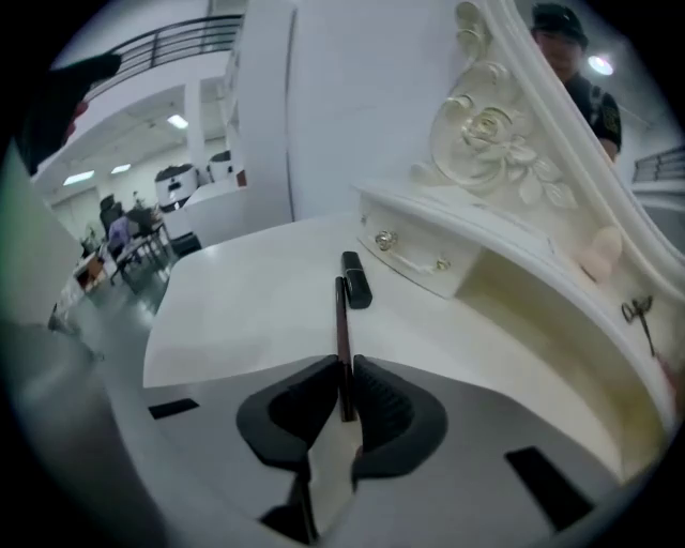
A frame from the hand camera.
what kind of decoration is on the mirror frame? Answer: it has a carved flower with leaves and scrolls.
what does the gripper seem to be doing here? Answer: it seems to be picking up or placing a thin dark stick-like item.
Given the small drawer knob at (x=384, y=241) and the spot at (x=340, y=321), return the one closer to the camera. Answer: The spot at (x=340, y=321).
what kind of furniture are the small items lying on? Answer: a white vanity table
